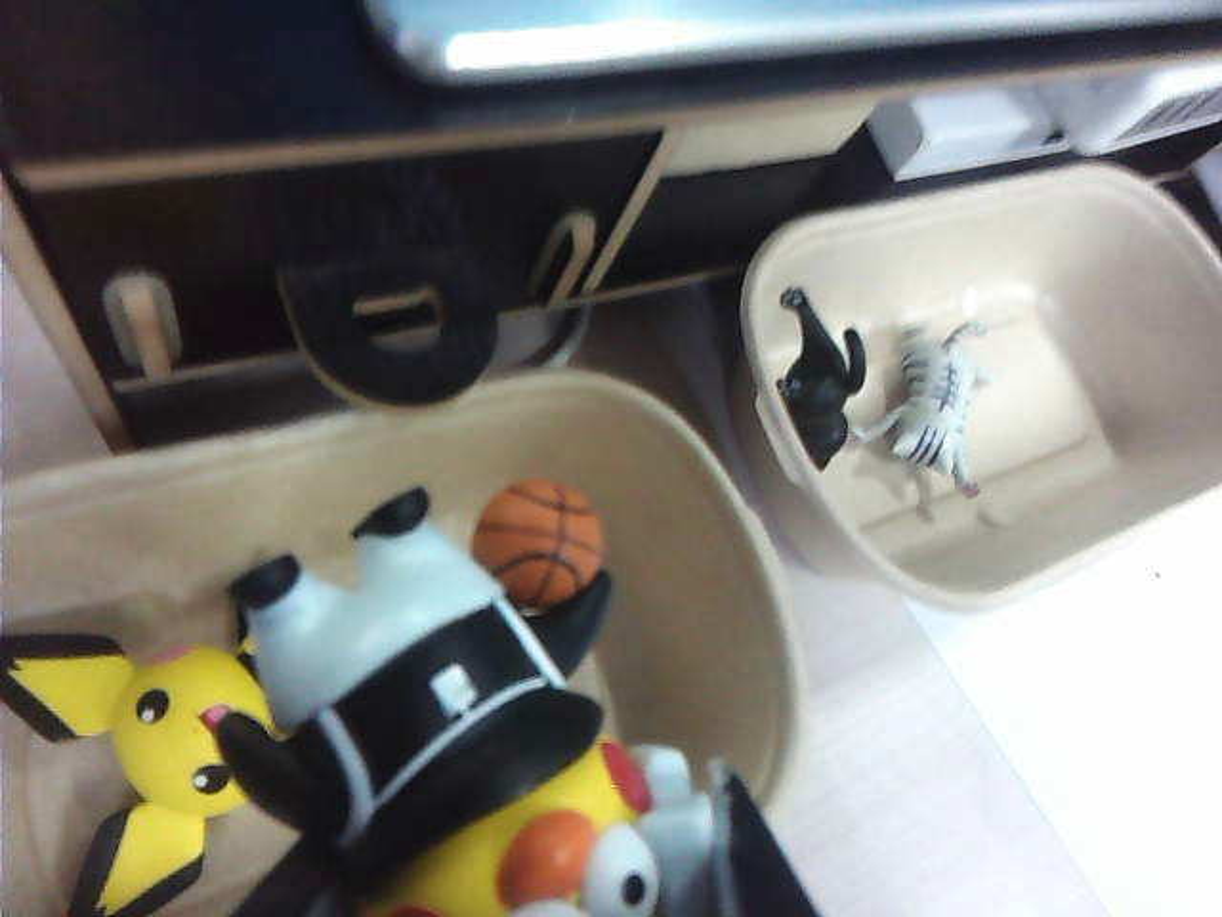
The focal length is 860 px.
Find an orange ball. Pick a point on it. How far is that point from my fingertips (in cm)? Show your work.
Where the fingertips would meet: pixel (542, 808), depth ≈ 9.5 cm
Orange ball: pixel (537, 539), depth ≈ 9.8 cm
Forward = object depth − fingertip depth = 9.8 − 9.5 = 0.3 cm
Right of the fingertips ≈ -0.1 cm
Down from the fingertips ≈ -2.9 cm
Total distance = √(forward² + right² + down²) = √(0.3² + (-0.1)² + (-2.9)²) = 2.9 cm
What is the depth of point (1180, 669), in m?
0.283
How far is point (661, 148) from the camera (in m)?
0.159
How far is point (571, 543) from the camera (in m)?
0.098
